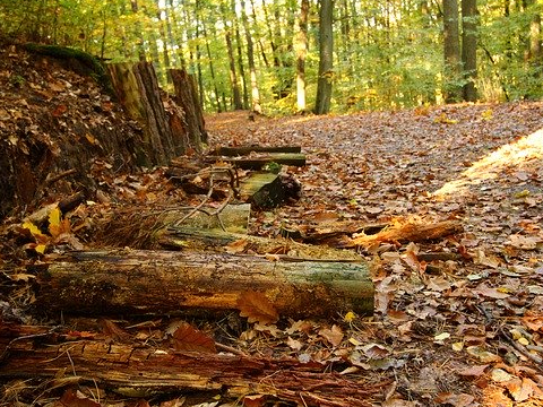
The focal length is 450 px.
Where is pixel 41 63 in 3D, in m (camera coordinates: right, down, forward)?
(-2.93, -1.78, 5.82)

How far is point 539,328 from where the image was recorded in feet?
8.52

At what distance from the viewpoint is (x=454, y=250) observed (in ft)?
12.2

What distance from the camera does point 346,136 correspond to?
30.8ft

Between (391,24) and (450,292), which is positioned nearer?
(450,292)

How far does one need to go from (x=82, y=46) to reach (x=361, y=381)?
7.06 m

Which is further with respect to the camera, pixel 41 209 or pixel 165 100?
pixel 165 100

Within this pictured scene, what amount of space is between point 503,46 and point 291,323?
20.8 m

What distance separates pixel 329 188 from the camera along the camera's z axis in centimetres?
586

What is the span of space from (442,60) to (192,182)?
12.0 metres

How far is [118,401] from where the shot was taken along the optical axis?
6.65 ft

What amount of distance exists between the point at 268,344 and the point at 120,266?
3.25 ft

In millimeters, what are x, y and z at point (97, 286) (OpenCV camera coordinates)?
(-995, 478, 2594)

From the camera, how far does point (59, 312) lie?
8.59ft

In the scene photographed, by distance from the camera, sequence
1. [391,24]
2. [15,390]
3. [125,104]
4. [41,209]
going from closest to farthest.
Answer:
[15,390] < [41,209] < [125,104] < [391,24]

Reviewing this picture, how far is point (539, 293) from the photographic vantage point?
2.99 meters

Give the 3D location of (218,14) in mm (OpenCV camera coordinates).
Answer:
(-2324, -8428, 20005)

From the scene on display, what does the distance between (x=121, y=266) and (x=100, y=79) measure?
4430mm

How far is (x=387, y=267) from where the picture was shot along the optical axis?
3468mm

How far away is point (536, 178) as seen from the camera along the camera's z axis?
5365mm

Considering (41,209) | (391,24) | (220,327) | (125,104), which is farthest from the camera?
(391,24)

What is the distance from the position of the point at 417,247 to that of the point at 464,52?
12055 millimetres

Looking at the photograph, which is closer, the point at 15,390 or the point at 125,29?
the point at 15,390
